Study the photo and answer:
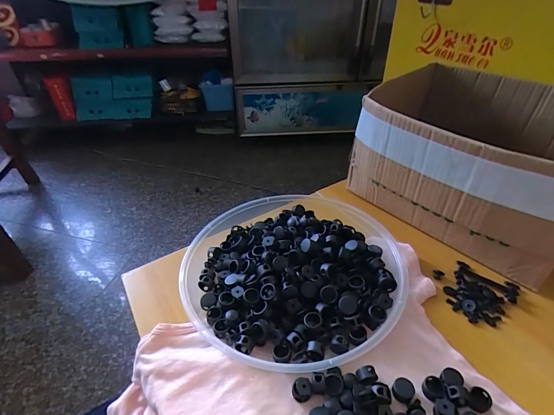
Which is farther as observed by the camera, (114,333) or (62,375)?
(114,333)

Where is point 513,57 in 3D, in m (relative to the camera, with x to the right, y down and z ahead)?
(0.352, -0.224, 0.474)

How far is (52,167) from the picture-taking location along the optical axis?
1.493 m

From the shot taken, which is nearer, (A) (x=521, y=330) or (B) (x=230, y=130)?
(A) (x=521, y=330)

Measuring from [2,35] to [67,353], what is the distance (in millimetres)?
1369

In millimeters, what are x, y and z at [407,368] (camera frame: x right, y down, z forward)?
(119, 146, 289)

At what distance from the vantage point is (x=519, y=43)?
0.463m

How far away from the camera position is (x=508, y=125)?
48.1 cm

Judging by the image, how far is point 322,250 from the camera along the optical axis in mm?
351

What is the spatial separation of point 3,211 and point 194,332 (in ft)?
4.631

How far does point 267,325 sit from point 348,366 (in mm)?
81

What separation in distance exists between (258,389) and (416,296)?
18.5 centimetres

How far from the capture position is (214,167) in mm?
1649

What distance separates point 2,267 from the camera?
1.027 meters

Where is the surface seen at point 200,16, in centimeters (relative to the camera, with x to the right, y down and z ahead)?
(-31.5, -78.7, 131.3)

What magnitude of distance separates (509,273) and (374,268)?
15.6 cm

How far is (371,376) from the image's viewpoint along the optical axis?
27.3cm

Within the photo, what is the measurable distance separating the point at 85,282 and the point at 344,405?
1.011 m

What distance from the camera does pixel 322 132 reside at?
1.581 metres

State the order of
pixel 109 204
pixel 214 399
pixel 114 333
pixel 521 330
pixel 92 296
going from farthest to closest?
1. pixel 109 204
2. pixel 92 296
3. pixel 114 333
4. pixel 521 330
5. pixel 214 399

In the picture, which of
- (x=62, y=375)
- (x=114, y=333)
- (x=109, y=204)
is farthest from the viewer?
(x=109, y=204)

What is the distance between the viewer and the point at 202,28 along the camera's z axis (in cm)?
135.0
